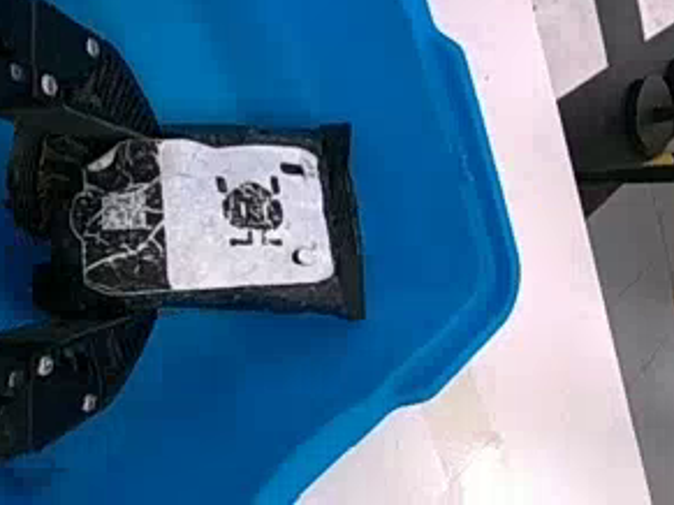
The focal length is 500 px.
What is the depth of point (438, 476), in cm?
30.8
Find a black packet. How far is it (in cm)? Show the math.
Pixel: (202, 221)
Endpoints: (28, 222), (357, 222)
Size in pixels = 357 - 28 = 329 px
Actual size ≈ 12.6 cm
Depth = focal length * actual size / size in pixels = 500 * 12.6 / 329 = 19.1 cm
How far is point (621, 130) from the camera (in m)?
1.95
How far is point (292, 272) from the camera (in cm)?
19.7
